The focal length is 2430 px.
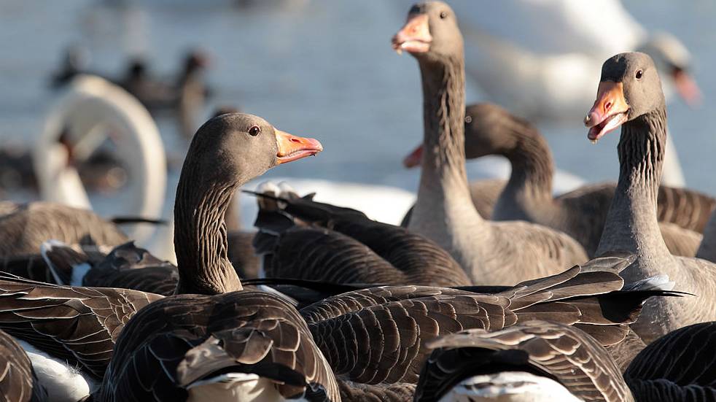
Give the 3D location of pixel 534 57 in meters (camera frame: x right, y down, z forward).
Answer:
(1.97, -1.61, 27.30)

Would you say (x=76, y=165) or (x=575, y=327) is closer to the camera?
(x=575, y=327)

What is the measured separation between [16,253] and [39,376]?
19.3ft

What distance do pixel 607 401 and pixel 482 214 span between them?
1062 centimetres

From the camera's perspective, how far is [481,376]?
661 cm

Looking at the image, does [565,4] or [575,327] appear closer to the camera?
[575,327]

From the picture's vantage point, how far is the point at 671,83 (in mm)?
25500

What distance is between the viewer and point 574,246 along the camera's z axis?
549 inches

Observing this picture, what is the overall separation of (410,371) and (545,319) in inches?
20.7

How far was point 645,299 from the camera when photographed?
8.99 m

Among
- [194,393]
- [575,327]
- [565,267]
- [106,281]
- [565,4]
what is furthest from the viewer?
[565,4]

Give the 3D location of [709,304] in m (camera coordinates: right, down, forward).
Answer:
(1.46, 0.43, 10.10)

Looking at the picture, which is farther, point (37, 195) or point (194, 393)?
point (37, 195)

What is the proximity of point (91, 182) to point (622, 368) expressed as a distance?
68.2 feet

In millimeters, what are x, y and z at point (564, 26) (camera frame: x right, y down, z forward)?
(2279, -1921, 26844)

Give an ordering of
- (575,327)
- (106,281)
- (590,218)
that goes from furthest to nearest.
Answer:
(590,218), (106,281), (575,327)

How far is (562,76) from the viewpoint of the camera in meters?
27.4

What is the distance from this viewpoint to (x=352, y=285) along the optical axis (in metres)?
9.98

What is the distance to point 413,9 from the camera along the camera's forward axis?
525 inches

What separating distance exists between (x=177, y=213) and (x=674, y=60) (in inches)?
660

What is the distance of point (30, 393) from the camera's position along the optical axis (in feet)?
26.4

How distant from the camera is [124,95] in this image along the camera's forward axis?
21922 mm

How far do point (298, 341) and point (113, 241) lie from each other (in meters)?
8.63
